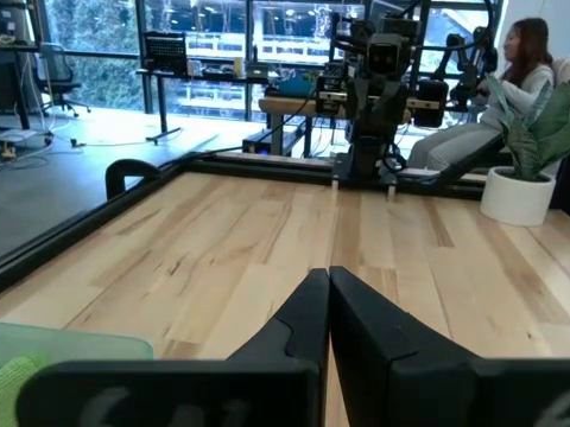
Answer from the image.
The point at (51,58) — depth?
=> Roughly 424.3 cm
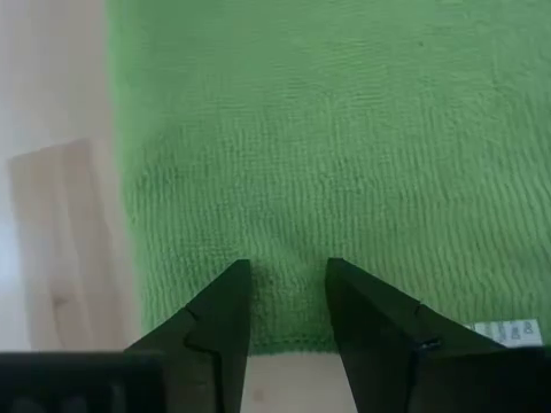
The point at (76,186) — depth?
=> Roughly 13.5 cm
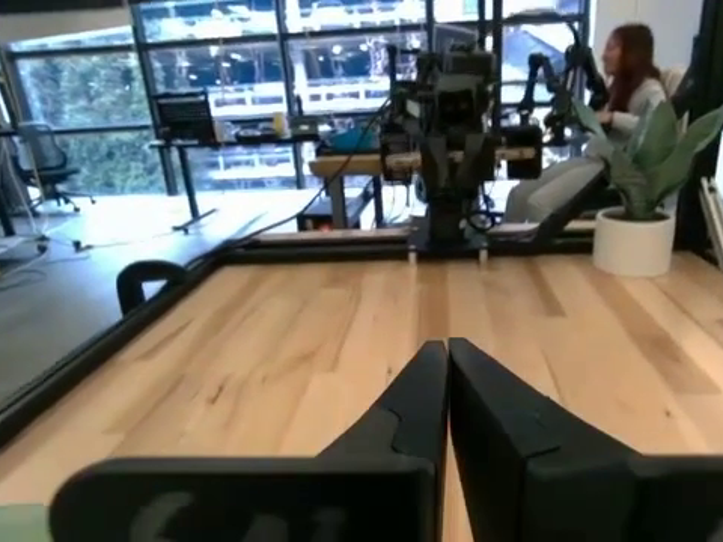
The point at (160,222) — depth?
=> Roughly 452.3 cm
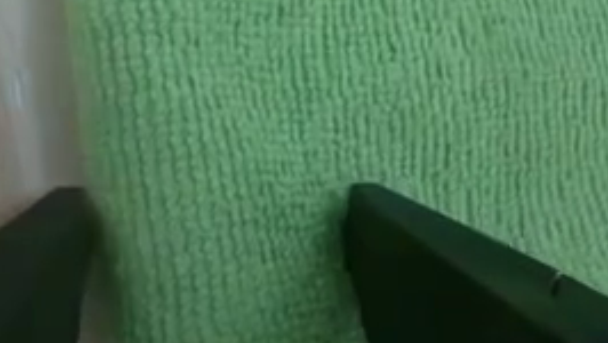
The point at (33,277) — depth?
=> Roughly 7.1 cm
